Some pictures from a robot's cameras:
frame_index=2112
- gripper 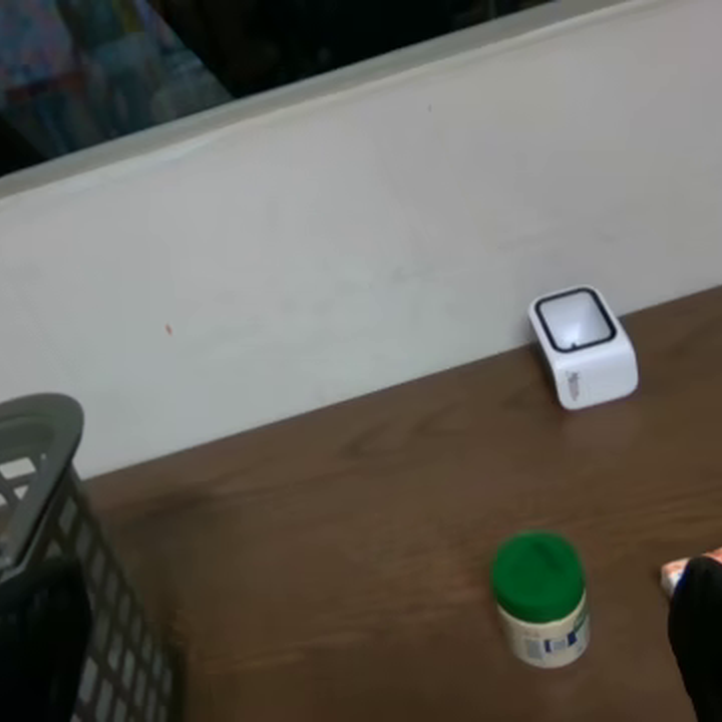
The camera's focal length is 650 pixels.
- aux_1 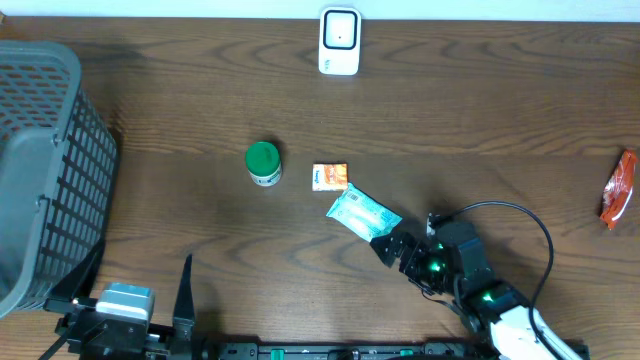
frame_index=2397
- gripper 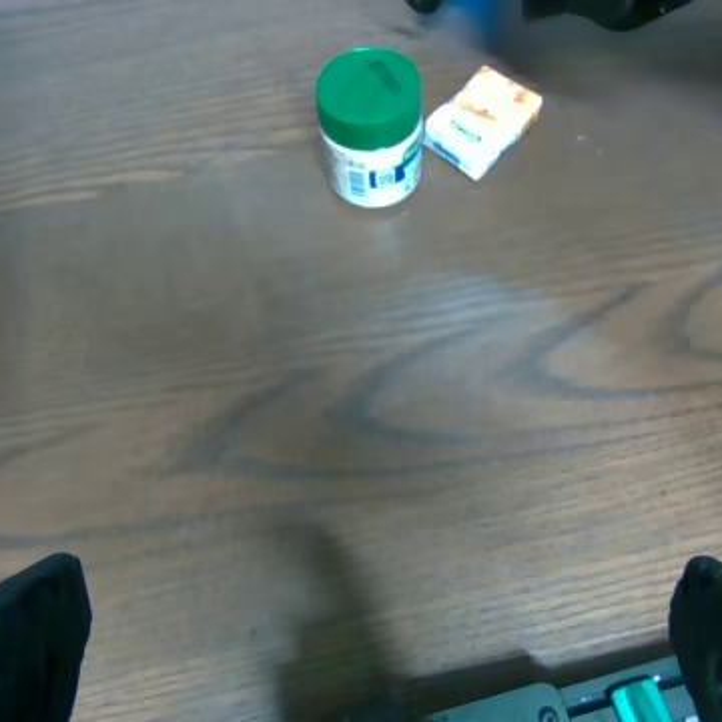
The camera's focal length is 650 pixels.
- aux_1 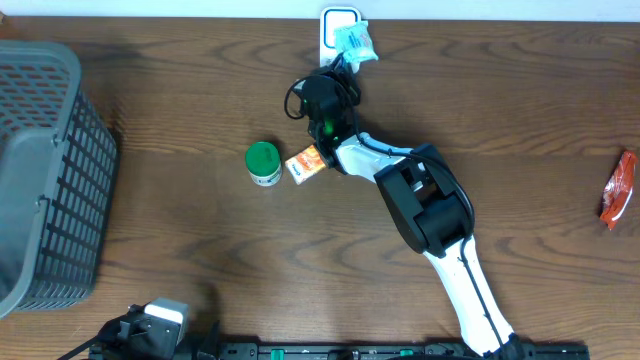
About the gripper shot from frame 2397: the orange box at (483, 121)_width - 7.5cm
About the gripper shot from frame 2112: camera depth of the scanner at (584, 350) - 68.6cm
